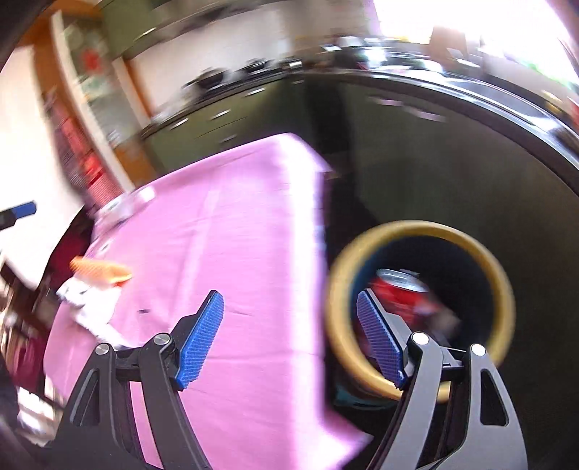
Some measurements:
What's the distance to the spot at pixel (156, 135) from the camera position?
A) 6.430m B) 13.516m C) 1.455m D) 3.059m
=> C
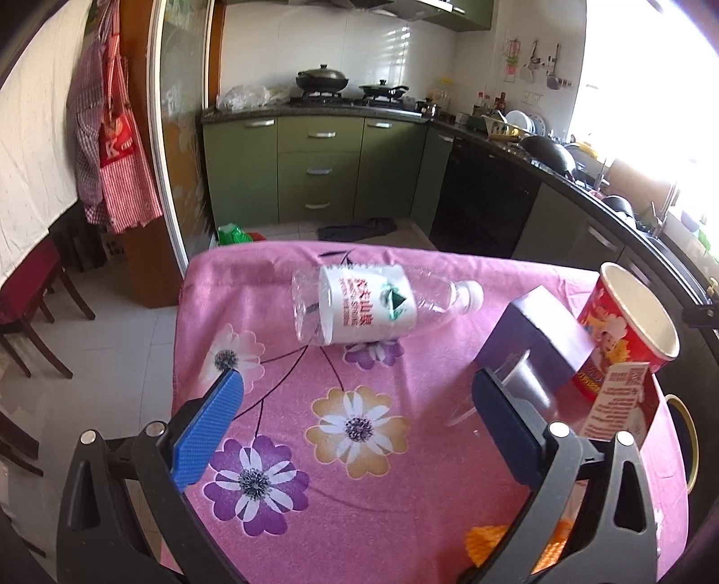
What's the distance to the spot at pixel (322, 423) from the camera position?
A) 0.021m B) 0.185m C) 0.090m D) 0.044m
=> B
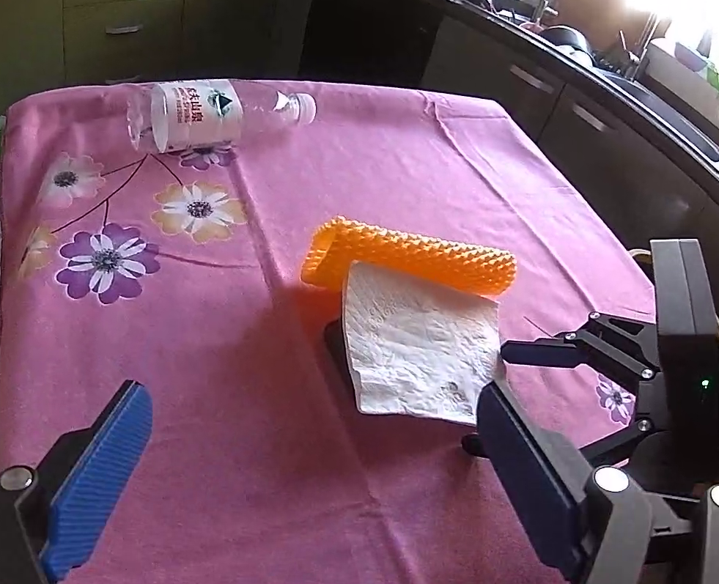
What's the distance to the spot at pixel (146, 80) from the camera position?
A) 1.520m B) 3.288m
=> A
